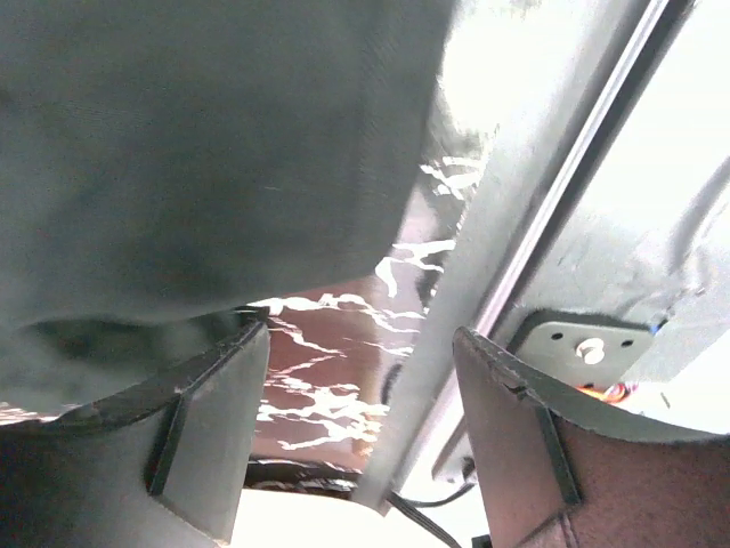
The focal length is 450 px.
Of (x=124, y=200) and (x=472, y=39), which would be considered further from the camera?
(x=124, y=200)

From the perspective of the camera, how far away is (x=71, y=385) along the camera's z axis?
0.716 feet

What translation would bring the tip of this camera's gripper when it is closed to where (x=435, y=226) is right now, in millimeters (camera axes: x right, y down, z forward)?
(31, -41, 42)

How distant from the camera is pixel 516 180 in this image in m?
0.18

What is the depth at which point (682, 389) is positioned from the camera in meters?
0.28

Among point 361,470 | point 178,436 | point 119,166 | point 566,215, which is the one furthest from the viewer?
point 361,470

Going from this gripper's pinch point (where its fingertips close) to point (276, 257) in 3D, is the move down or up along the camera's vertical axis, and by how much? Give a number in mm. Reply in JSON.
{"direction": "up", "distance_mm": 29}

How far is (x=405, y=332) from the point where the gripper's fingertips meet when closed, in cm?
9.4

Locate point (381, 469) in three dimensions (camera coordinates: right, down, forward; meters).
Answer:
(0.012, 0.155, 0.359)

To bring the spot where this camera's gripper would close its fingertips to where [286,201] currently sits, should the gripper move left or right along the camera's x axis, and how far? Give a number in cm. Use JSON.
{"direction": "left", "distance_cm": 3.1}

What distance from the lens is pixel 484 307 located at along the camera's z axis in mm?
231

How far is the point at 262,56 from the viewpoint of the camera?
0.14m

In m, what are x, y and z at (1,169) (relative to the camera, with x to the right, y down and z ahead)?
(-0.130, -0.039, 0.157)

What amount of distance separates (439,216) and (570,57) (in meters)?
0.07

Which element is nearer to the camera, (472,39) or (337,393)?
(472,39)

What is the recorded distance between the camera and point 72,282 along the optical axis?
0.603ft

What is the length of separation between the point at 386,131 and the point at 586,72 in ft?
0.23

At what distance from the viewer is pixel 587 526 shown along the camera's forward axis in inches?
2.62

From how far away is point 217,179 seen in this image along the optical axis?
17.3cm

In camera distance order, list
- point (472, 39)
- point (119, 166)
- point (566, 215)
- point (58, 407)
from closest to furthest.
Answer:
point (472, 39)
point (119, 166)
point (566, 215)
point (58, 407)

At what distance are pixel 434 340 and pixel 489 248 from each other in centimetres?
6.9

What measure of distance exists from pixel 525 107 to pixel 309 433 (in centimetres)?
25.1

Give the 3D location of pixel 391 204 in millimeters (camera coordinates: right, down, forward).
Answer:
(10, -30, 183)

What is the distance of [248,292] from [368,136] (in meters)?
0.09

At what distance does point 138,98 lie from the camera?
151 millimetres

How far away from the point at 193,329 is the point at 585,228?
187 mm
